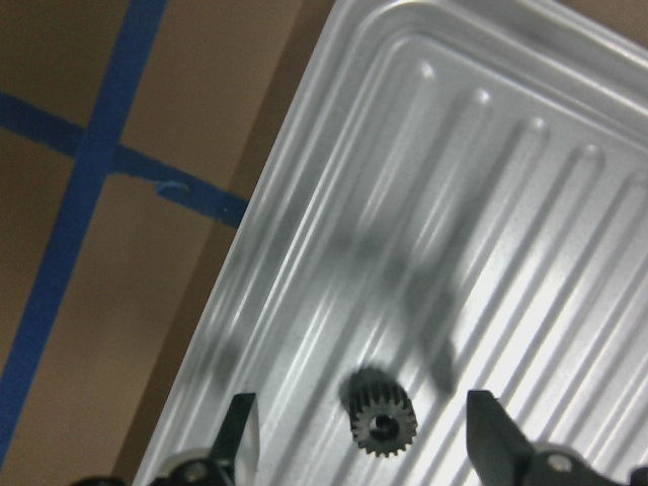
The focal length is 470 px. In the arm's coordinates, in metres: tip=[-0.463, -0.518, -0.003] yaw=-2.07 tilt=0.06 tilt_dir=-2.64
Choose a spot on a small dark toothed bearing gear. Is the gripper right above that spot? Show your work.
Small dark toothed bearing gear: at (381, 412)
Where the gripper would land: (360, 412)
Gap right in the picture: about 0.006 m
Gap up in the picture: about 0.006 m
Picture right, in the arm's axes = (cos(yaw), sin(yaw)) = (cos(-2.07), sin(-2.07)) = (-0.479, -0.878)
Picture up, in the arm's axes = (-sin(yaw), cos(yaw)) = (0.878, -0.479)
Move = gap right * picture right + gap up * picture up = 0.006 * (-0.479, -0.878) + 0.006 * (0.878, -0.479) = (0.002, -0.008) m
New position = tip + move = (-0.463, -0.518) + (0.002, -0.008) = (-0.461, -0.526) m
Length of the move = sqrt(0.002^2 + (-0.008)^2) = 0.008 m
Lined up (within 0.02 m)? 0.008 < 0.02, so yes
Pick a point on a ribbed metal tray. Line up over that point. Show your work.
Ribbed metal tray: at (441, 235)
Where the gripper would land: (360, 412)
Gap right in the picture: about 0.027 m
Gap up in the picture: about 0.061 m
Picture right, in the arm's axes = (cos(yaw), sin(yaw)) = (cos(-2.07), sin(-2.07)) = (-0.479, -0.878)
Picture up, in the arm's axes = (-sin(yaw), cos(yaw)) = (0.878, -0.479)
Move = gap right * picture right + gap up * picture up = 0.027 * (-0.479, -0.878) + 0.061 * (0.878, -0.479) = (0.041, -0.053) m
New position = tip + move = (-0.463, -0.518) + (0.041, -0.053) = (-0.422, -0.571) m
Length of the move = sqrt(0.041^2 + (-0.053)^2) = 0.067 m
Lined up before moving (within 0.02 m)? 0.067 >= 0.02, so no
